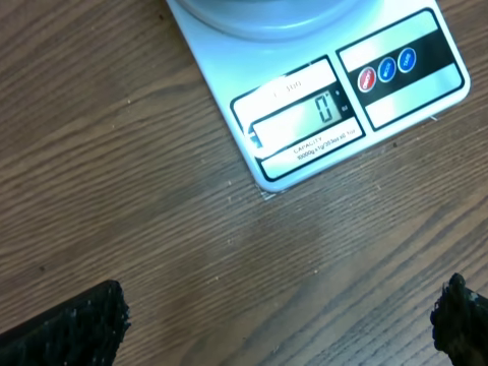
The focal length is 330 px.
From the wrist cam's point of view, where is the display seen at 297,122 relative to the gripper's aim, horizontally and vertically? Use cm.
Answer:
Right: 0.7 cm and up: 1.7 cm
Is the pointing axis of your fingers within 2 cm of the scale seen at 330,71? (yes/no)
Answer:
No
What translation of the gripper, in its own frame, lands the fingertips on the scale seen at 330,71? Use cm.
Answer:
Right: 2.7 cm, up: 4.5 cm and forward: 14.3 cm
